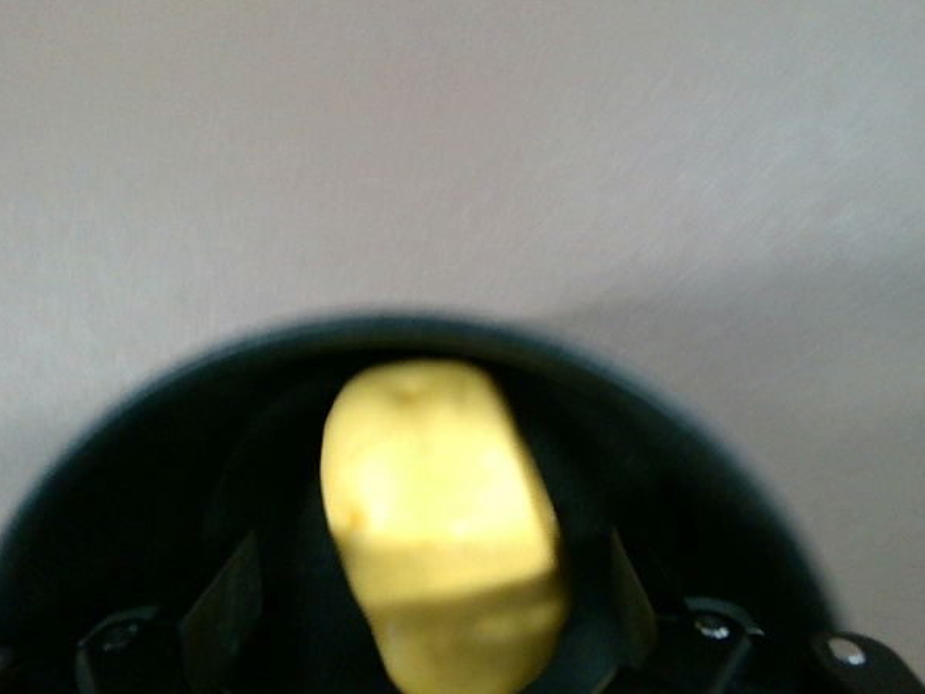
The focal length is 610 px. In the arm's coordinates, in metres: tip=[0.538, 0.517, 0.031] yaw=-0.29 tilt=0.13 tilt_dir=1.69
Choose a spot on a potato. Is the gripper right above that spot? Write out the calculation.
Potato: pixel (436, 520)
Going straight down, the gripper lands at: (435, 540)
Gap right in the image ≈ 0.003 m
Gap up in the image ≈ 0.014 m
Image right, in the arm's axes = (cos(yaw), sin(yaw)) = (cos(-0.29), sin(-0.29)) = (0.958, -0.286)
Image up, in the arm's axes = (-sin(yaw), cos(yaw)) = (0.286, 0.958)
Move = gap right × image right + gap up × image up = 0.003 × (0.958, -0.286) + 0.014 × (0.286, 0.958) = (0.007, 0.013) m
Goal = tip + move = (0.538, 0.517) + (0.007, 0.013) = (0.545, 0.530) m
Distance to move = √(0.007² + 0.013²) = 0.015 m
Lined up (within 0.02 m)? 0.015 < 0.02, so yes
